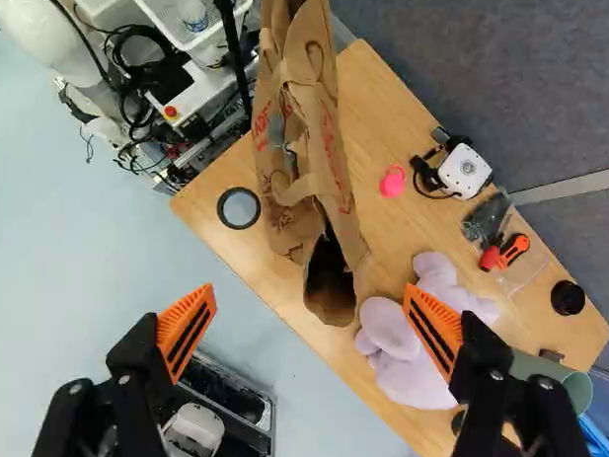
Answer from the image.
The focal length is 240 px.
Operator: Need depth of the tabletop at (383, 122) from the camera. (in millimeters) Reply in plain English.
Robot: Looking through the camera, the tabletop at (383, 122) is about 571 millimeters away.
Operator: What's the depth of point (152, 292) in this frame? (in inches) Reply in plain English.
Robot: Measured from the camera, point (152, 292) is 44.2 inches away.
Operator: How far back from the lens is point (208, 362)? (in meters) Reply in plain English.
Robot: The z-distance from the camera to point (208, 362) is 1.114 meters.
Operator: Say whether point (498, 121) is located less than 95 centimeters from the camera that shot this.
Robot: yes
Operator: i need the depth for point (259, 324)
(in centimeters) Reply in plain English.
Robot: The estimated depth of point (259, 324) from the camera is 118.3 centimeters.
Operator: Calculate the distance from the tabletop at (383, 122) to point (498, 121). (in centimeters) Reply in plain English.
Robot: The tabletop at (383, 122) and point (498, 121) sit about 24.6 centimeters from each other.
